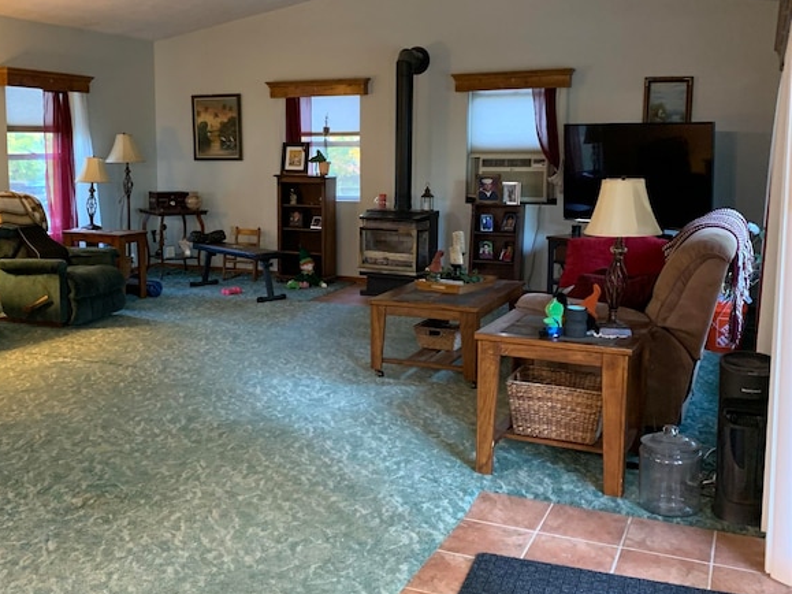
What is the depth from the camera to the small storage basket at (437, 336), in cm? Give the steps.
Opposite edges: (415, 336), (460, 336)
Actual size parallel to the image plane: about 28.0 cm
Apparent size = 460 - 415 = 45 px
Focal length: about 860 px
Distance from the camera = focal length * actual size / apparent size = 860 * 28.0 / 45 = 535.1 cm
